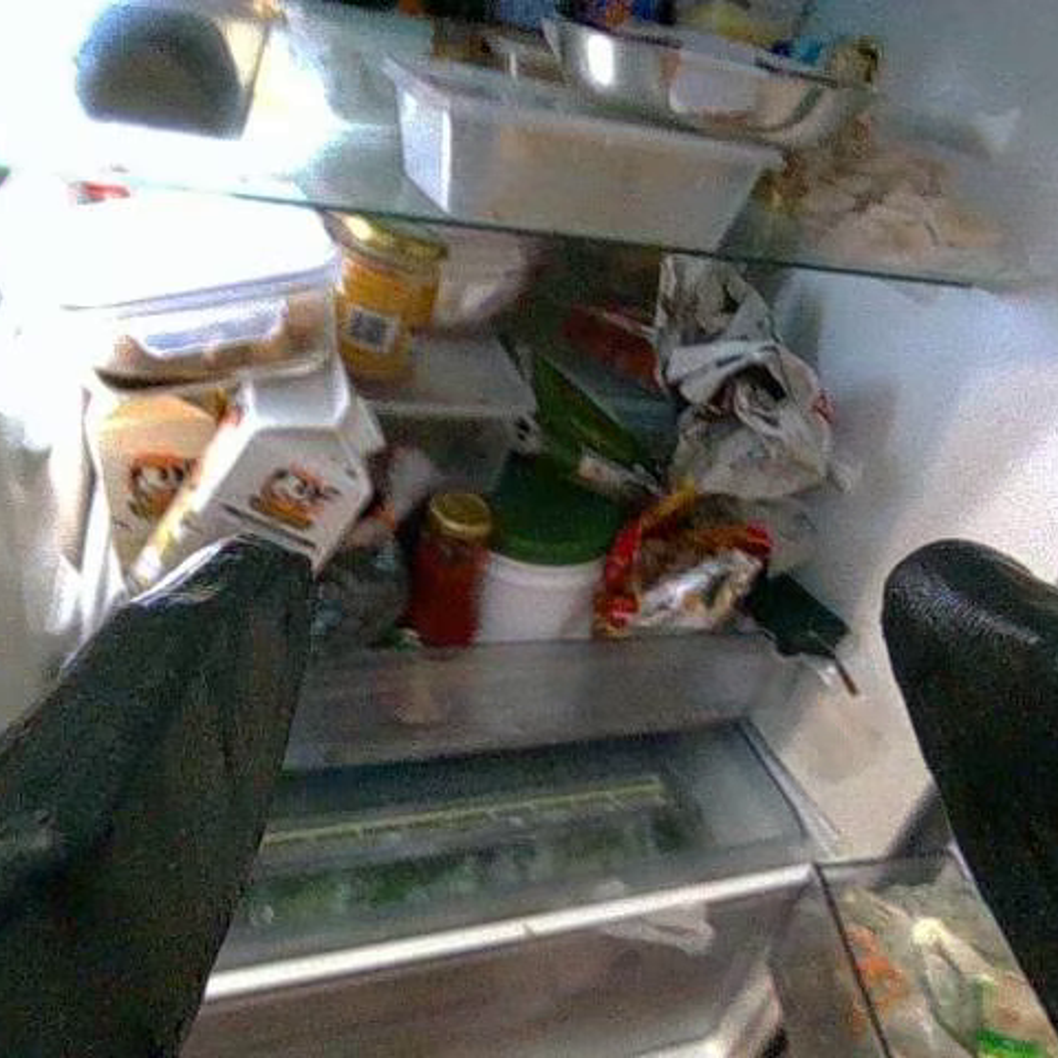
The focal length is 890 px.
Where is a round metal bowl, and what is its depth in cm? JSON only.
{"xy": [646, 76], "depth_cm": 36.6}
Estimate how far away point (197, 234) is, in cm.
41.3
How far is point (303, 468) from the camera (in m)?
0.433
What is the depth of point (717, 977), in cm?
63.6
